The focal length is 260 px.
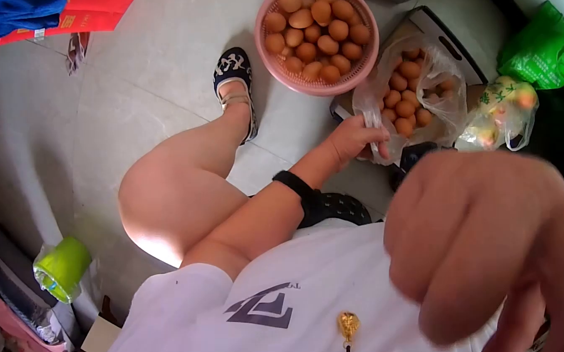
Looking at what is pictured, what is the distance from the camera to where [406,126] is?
0.585 meters

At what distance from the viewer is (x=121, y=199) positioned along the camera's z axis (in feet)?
0.812

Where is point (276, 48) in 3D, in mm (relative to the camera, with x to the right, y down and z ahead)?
(-10, -274, 504)

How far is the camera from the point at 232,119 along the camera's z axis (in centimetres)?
50.3

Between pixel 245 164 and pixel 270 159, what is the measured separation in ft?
0.241

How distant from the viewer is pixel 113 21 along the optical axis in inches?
20.31

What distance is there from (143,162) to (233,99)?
0.343 m

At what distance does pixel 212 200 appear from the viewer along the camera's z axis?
0.976ft

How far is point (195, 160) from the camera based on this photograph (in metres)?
0.331

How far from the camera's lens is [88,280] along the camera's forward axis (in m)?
1.531

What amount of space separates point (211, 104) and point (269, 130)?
17.5cm

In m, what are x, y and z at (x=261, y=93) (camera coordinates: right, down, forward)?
(-0.052, -0.216, 0.653)

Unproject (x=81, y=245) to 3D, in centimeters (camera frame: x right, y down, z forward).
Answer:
(-94.5, 31.0, 91.4)

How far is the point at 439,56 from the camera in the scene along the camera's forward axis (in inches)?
14.34

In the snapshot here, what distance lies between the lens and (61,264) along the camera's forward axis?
77.7 centimetres
